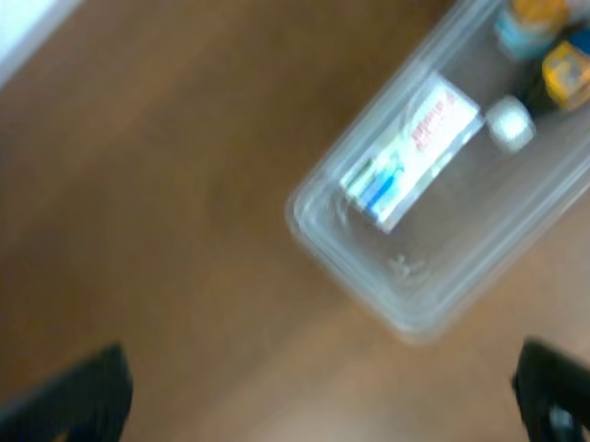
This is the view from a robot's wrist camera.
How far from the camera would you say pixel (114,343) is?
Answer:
43.4 cm
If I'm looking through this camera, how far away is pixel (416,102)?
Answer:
34.2 cm
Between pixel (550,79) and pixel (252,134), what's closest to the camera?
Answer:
Pixel (550,79)
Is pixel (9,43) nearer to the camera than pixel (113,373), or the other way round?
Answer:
Pixel (113,373)
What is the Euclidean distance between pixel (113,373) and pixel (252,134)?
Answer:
32.3 cm
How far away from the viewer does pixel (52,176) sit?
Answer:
44.5 cm
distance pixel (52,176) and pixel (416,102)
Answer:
38.3 cm
